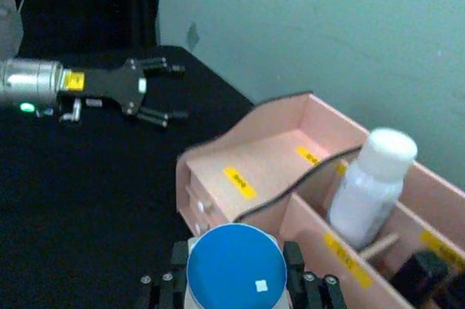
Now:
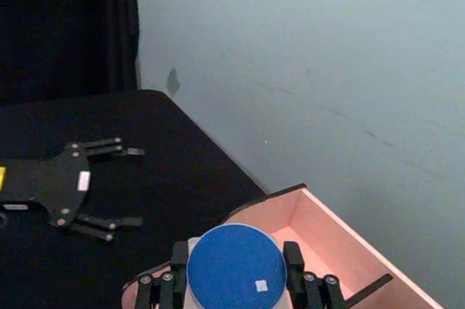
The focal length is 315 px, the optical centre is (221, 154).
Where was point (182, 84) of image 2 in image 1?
[201, 36]
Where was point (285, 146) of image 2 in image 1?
[294, 77]
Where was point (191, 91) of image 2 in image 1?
[210, 42]
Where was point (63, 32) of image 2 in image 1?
out of view
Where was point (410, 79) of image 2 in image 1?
[394, 1]
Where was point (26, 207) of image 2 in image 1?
[101, 104]
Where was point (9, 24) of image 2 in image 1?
out of view
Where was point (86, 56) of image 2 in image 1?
[111, 16]
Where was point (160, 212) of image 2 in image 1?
[191, 134]
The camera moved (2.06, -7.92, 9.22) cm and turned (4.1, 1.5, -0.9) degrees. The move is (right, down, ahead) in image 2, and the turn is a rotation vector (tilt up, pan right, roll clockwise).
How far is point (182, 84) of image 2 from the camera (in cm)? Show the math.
Same point in image 1: (201, 36)
Lens distortion: small
Without the rotation = (201, 36) rotated by (-4.1, -1.5, 0.9) degrees = (195, 61)
Parallax in y = 61 − 84 = -23 px
Pixels from centre = 61 − 154 = -93 px
Depth = (focal length × move down − pixels from centre × move ahead) / parallax = (315 × (-7.92) − (-93) × 9.22) / (-23) = (-2494.8 − (-857.46)) / (-23) = -1637.34 / (-23) = 71.2 cm
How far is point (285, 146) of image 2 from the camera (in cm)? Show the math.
Same point in image 1: (294, 77)
Lens distortion: small
Without the rotation = (294, 77) rotated by (-4.1, -1.5, 0.9) degrees = (285, 102)
Parallax in y = 102 − 146 = -44 px
Pixels from centre = 102 − 154 = -52 px
Depth = (focal length × move down − pixels from centre × move ahead) / parallax = (315 × (-7.92) − (-52) × 9.22) / (-44) = (-2494.8 − (-479.44)) / (-44) = -2015.36 / (-44) = 45.8 cm
